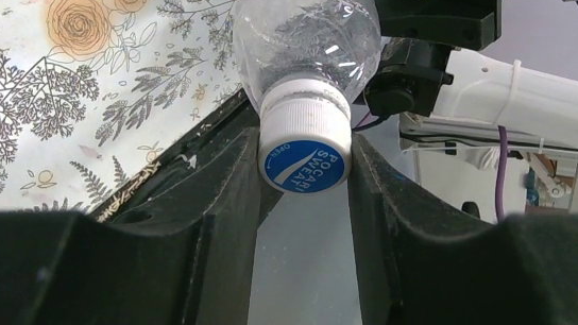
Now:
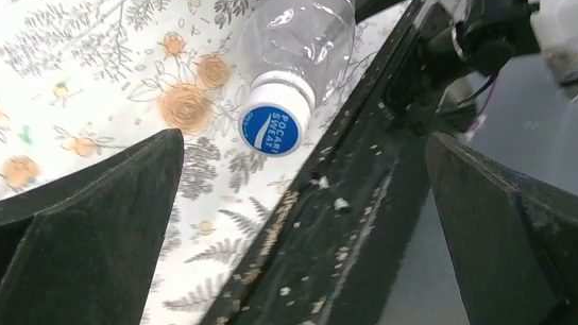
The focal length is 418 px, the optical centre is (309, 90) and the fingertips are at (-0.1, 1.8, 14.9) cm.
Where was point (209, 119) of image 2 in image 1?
[102, 47]
